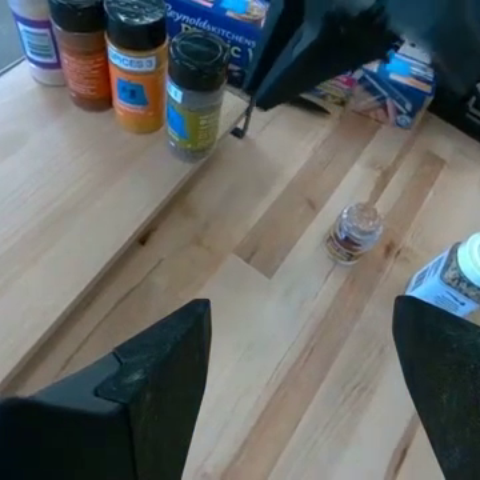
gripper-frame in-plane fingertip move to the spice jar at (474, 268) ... right 15.3 centimeters, then down 7.5 centimeters
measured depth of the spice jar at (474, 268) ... 32.8 centimeters
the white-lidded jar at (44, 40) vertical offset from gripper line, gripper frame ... up 9.2 centimeters
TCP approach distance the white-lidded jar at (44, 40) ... 29.2 centimeters
